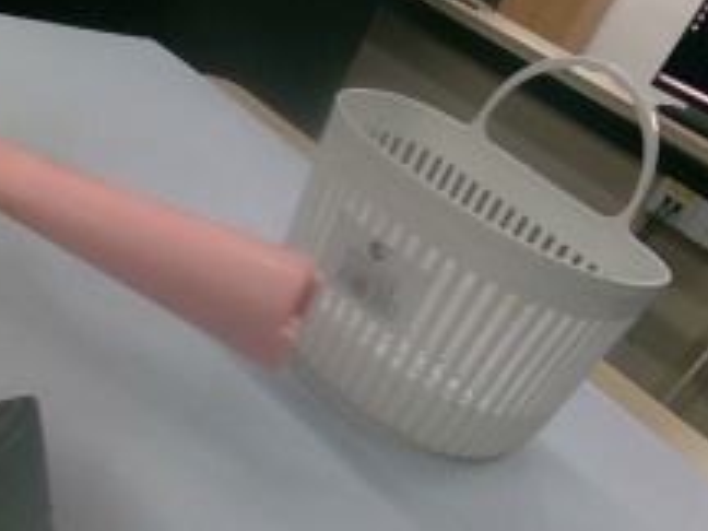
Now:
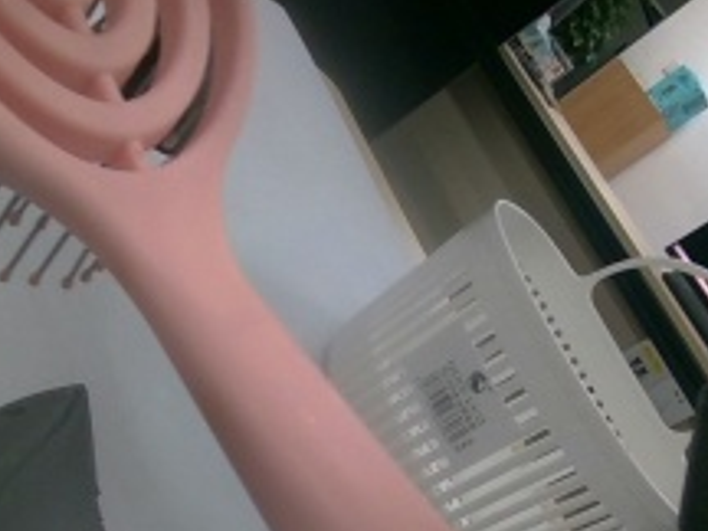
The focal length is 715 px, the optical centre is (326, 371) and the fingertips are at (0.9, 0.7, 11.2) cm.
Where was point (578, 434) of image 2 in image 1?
[487, 255]
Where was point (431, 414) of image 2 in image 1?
[357, 300]
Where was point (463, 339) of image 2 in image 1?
[351, 221]
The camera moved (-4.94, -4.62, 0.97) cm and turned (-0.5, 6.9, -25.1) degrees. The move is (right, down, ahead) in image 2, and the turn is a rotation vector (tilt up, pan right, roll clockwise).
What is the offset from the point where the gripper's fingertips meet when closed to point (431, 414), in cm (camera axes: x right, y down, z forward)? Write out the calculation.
Match in image 1: (357, 300)
Lens distortion: small
Corrected for the turn = (357, 300) rotated by (0.5, -6.9, 25.1) degrees = (302, 295)
Shift in x = 302 - 431 = -129 px
Pixels from centre = 302 - 326 = -24 px
Depth = (focal length × move right - pixels from centre × move ahead) / shift = (715 × (-4.94) - (-24) × 0.97) / (-129) = (-3532.1 - (-23.28)) / (-129) = -3508.82 / (-129) = 27.2 cm
Right of the camera = (x - centre x) × depth / focal length = (431 - 326) × 27.2 / 715 = 4.0 cm
Down from the camera = (y - centre y) × depth / focal length = (414 - 371) × 27.2 / 715 = 1.6 cm
From the fingertips = (right, down, depth) - fingertips = (4.0, 1.6, 27.2) - (0.9, 0.7, 11.2) = (3.1, 0.9, 16.0) cm
Between the fingers? no
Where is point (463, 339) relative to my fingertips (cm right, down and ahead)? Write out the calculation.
Match in image 1: (351, 221)
Lens distortion: small
Corrected for the turn = (351, 221) rotated by (0.5, -6.9, 25.1) degrees = (330, 221)
Shift in x = 330 - 463 = -133 px
Pixels from centre = 330 - 326 = 4 px
Depth = (focal length × move right - pixels from centre × move ahead) / shift = (715 × (-4.94) - 4 × 0.97) / (-133) = (-3532.1 - 3.88) / (-133) = -3535.98 / (-133) = 26.6 cm
Right of the camera = (x - centre x) × depth / focal length = (463 - 326) × 26.6 / 715 = 5.1 cm
Down from the camera = (y - centre y) × depth / focal length = (339 - 371) × 26.6 / 715 = -1.2 cm
From the fingertips = (right, down, depth) - fingertips = (5.1, -1.2, 26.6) - (0.9, 0.7, 11.2) = (4.2, -1.9, 15.4) cm
Between the fingers? no
